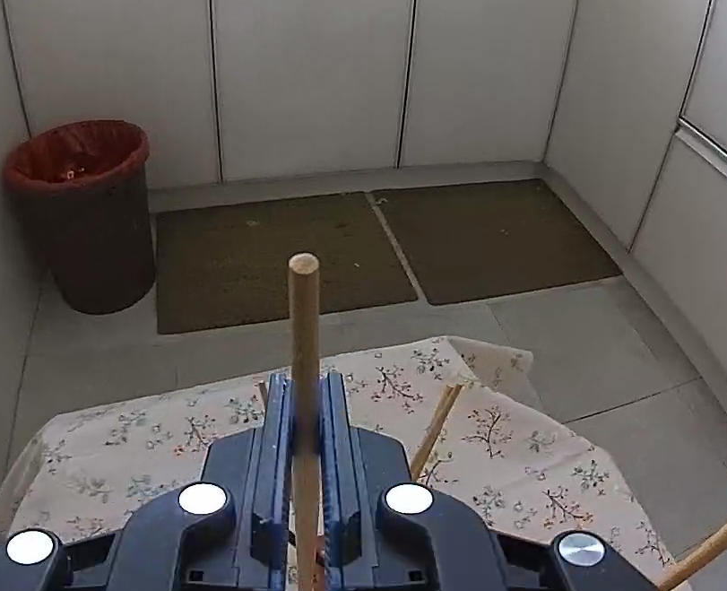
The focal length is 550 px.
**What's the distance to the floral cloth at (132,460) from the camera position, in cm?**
About 48.2 centimeters

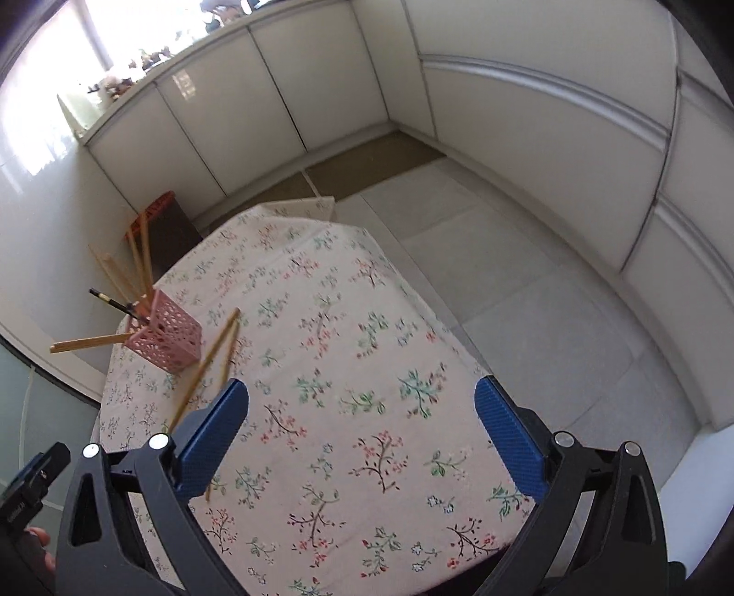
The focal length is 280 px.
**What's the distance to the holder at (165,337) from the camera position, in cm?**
About 29.9 centimeters

